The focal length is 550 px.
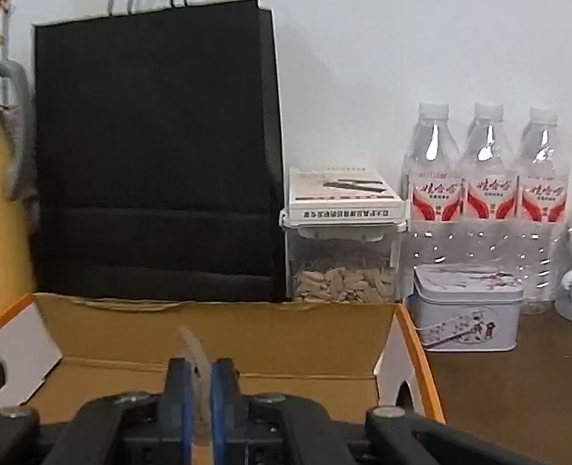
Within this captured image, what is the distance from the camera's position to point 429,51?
0.573 metres

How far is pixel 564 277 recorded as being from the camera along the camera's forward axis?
0.586 meters

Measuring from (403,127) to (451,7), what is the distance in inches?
5.83

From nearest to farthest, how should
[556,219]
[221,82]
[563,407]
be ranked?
[563,407] < [221,82] < [556,219]

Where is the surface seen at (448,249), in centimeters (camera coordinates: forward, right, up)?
(57.4, 17.6, -1.8)

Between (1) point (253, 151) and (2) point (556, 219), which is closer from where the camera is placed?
(1) point (253, 151)

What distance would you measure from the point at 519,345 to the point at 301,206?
269 millimetres

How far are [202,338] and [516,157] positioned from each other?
1.285 feet

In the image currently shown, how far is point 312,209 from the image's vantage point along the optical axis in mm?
463

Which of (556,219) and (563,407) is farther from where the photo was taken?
(556,219)

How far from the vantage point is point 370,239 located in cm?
48.6

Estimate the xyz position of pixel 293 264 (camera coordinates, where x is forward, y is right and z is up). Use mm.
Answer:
(525, 8, -30)

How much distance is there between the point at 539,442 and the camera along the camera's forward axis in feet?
1.200

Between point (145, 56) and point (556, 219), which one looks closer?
point (145, 56)

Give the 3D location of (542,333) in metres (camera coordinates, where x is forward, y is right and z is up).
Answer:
(0.538, 0.279, -0.105)

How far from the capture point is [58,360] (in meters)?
0.470

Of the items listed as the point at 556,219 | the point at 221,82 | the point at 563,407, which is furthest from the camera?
the point at 556,219

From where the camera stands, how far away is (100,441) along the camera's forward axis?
79 millimetres

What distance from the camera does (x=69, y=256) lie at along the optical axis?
56.5 cm

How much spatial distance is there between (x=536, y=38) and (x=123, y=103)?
0.460 meters

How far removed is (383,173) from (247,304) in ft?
0.829

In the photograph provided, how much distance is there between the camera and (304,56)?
0.591 metres

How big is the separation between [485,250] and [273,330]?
0.263 metres
